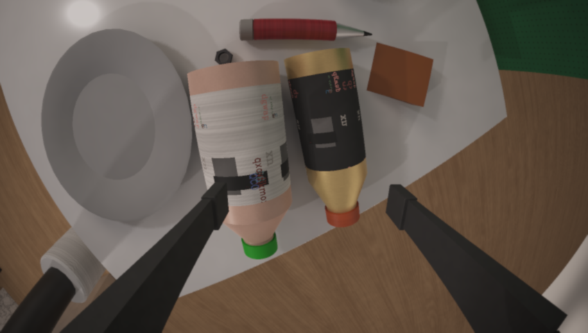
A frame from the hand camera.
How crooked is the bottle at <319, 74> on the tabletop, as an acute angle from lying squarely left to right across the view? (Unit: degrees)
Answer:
79
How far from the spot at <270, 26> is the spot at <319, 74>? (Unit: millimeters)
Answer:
58
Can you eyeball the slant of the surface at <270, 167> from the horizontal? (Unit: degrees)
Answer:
35
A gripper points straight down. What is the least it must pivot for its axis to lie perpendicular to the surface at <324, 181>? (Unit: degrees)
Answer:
38
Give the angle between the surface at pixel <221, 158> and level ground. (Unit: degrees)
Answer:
21
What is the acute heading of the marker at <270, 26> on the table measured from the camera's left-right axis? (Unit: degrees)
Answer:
1
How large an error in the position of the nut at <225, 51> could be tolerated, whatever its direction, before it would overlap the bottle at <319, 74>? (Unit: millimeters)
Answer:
43
